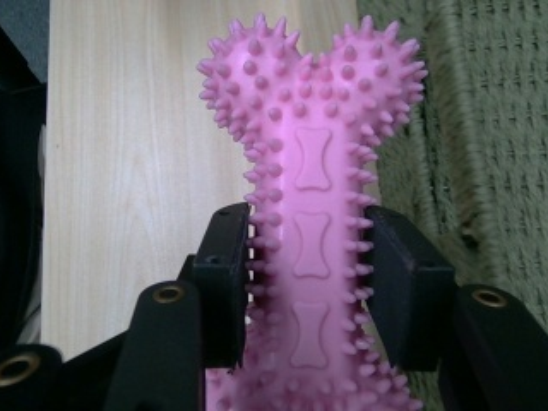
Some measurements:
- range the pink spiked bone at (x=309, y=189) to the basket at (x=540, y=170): 9 inches
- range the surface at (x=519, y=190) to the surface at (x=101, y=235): 11 inches
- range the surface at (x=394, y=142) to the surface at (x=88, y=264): 9 inches
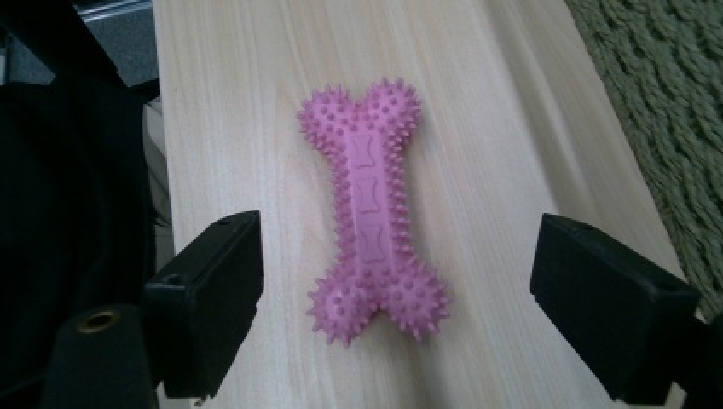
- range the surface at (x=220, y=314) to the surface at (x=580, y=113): 8 inches
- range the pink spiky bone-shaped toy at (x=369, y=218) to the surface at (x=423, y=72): 4 inches
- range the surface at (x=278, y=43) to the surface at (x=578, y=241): 8 inches
